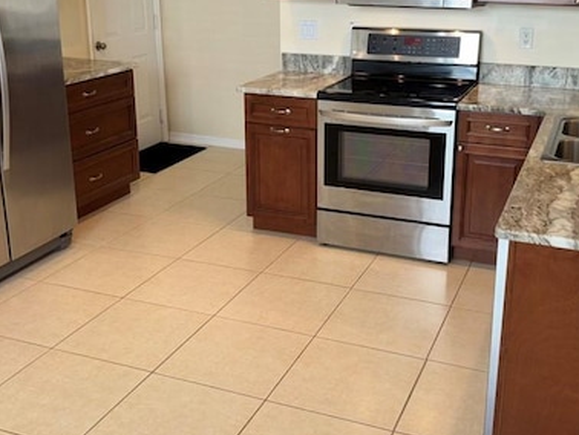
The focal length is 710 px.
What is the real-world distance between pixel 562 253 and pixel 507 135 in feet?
5.43

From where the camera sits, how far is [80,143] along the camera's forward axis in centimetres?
428

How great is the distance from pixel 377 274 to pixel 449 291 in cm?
39

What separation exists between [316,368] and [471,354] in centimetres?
65

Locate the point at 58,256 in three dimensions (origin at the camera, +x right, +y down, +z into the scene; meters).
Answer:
(-1.26, 0.21, 4.01)

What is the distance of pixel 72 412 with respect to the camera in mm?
2689

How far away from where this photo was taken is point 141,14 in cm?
569

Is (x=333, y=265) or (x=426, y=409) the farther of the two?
(x=333, y=265)

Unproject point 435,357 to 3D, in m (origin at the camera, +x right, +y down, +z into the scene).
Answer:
(0.61, 0.58, 2.97)

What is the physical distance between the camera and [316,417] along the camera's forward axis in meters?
2.62

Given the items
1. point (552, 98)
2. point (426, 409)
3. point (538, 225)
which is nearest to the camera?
point (538, 225)

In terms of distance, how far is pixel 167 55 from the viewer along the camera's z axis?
6011 millimetres

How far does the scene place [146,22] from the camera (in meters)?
5.76

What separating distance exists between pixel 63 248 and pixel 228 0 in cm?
255

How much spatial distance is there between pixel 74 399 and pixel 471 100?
7.44 feet

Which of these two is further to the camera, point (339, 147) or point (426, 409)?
point (339, 147)

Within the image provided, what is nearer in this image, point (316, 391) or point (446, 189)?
point (316, 391)

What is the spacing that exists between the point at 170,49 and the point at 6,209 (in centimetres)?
281

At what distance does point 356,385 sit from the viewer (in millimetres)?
2800

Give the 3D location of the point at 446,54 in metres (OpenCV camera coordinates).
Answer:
(0.88, -0.92, 3.92)

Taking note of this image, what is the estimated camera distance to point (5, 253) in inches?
142

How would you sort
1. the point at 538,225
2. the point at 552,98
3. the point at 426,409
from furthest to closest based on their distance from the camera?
the point at 552,98, the point at 426,409, the point at 538,225

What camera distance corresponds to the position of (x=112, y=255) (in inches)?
158
